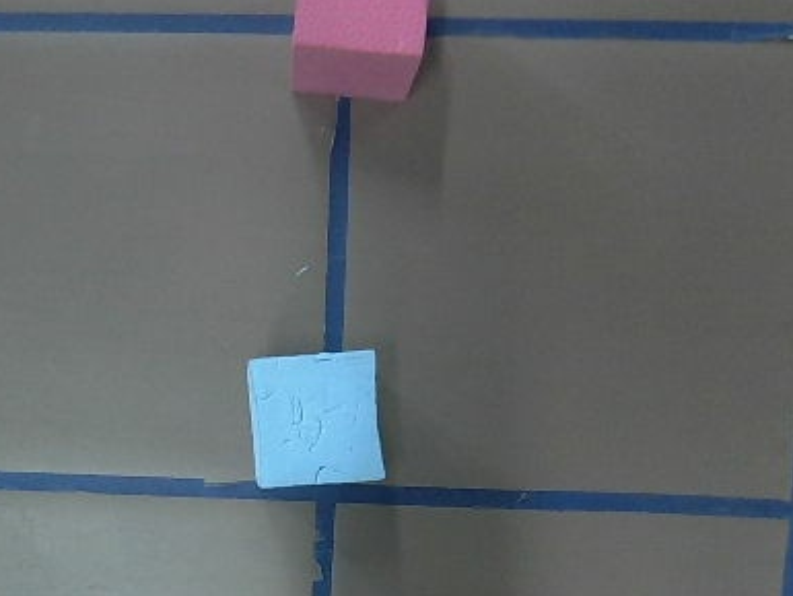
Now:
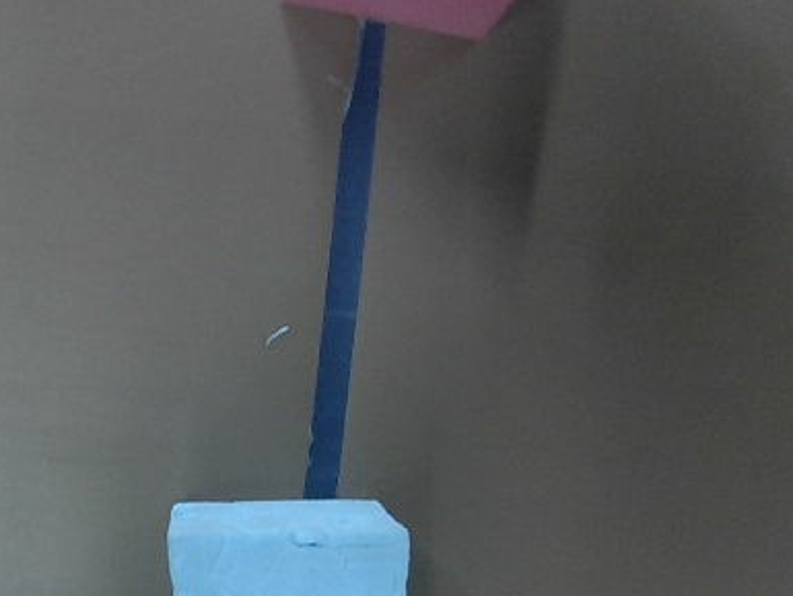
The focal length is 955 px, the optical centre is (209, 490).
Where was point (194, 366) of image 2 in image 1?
[255, 293]
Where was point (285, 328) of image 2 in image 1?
[305, 268]
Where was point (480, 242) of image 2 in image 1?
[412, 211]
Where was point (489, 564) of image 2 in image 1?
[434, 395]
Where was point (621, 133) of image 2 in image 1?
[486, 145]
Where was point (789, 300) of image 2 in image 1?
[594, 229]
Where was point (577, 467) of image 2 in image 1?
[480, 334]
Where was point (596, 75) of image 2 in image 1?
[469, 115]
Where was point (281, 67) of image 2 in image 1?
[293, 125]
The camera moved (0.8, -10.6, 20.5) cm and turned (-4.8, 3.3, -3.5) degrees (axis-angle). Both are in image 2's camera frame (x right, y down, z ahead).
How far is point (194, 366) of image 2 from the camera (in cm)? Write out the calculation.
In image 1: (255, 293)
Lens distortion: small
Without the rotation = (255, 293) rotated by (4.8, -3.3, 3.5) degrees = (215, 210)
Disparity in y = 210 - 366 = -156 px
Pixels from centre = 210 - 490 = -280 px
Depth = (focal length * move down - pixels from centre * move ahead) / disparity = (955 * (-10.6) - (-280) * 20.5) / (-156) = (-10123 - (-5740)) / (-156) = -4383 / (-156) = 28.1 cm
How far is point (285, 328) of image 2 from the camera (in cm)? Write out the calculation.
In image 1: (305, 268)
Lens distortion: small
Without the rotation = (305, 268) rotated by (4.8, -3.3, 3.5) degrees = (267, 188)
Disparity in y = 188 - 328 = -140 px
Pixels from centre = 188 - 490 = -302 px
Depth = (focal length * move down - pixels from centre * move ahead) / disparity = (955 * (-10.6) - (-302) * 20.5) / (-140) = (-10123 - (-6191)) / (-140) = -3932 / (-140) = 28.1 cm
